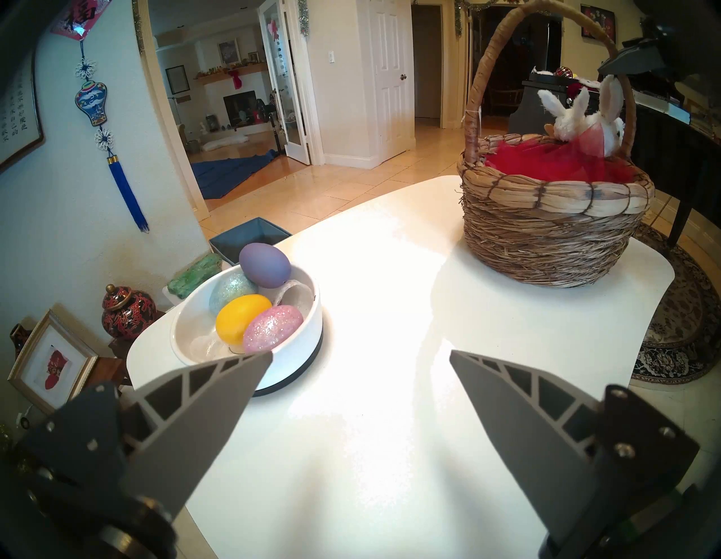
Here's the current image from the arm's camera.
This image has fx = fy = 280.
Question: Where along the depth axis is the basket at 546,242, counting from the camera? Don't use digits.
Answer: twenty-five centimetres

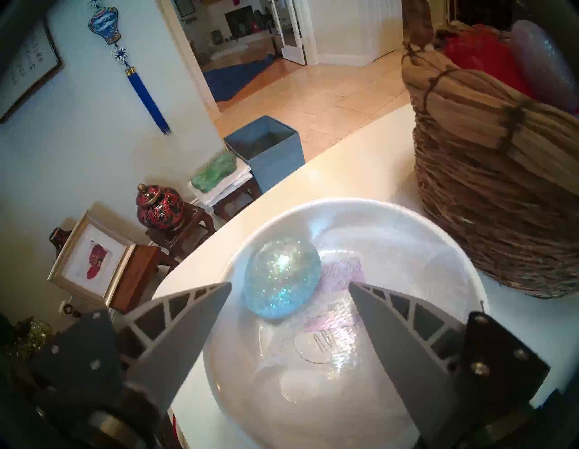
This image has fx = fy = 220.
Question: Where along the depth axis is the blue glitter egg at 282,277, counting from the camera? Don't use digits.
Answer: twelve centimetres

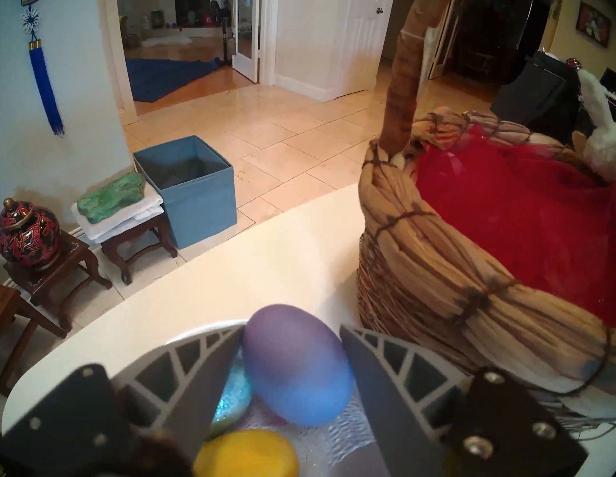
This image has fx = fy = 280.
Question: Where along the depth axis is the blue glitter egg at 234,397, counting from the camera? Don't use digits.
Answer: eleven centimetres

